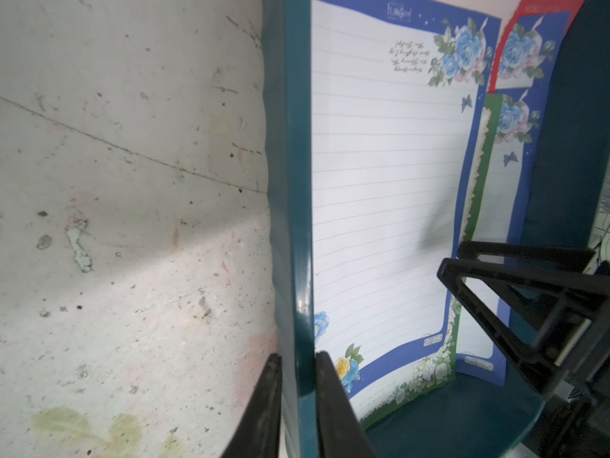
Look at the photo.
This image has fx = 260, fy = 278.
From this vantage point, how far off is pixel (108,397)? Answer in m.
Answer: 0.131 m.
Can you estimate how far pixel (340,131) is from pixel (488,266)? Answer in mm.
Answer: 120 mm.
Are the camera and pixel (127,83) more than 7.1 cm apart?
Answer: Yes.
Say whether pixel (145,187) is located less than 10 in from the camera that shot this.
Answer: Yes.
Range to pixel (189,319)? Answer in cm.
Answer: 14.2 cm.
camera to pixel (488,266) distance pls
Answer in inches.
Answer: 6.4 in.
